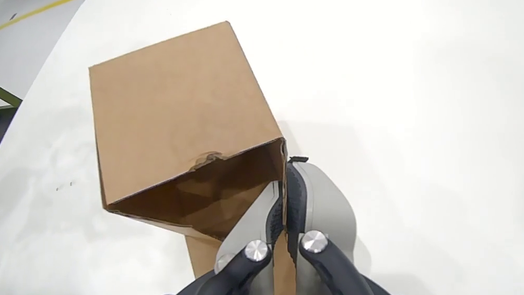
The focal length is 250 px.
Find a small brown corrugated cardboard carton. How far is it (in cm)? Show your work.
Pixel: (189, 138)
Opposite edges: (101, 187), (276, 123)
Span in the image = √((276 - 101)² + (187 - 123)²) = 186 px
Real span ≈ 7.8 cm
Distance from the camera = focal length · real span / span in the image = 250 · 7.8 / 186 = 10.5 cm
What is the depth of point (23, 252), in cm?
26.2
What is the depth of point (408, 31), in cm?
20.5
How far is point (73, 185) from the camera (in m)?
0.271
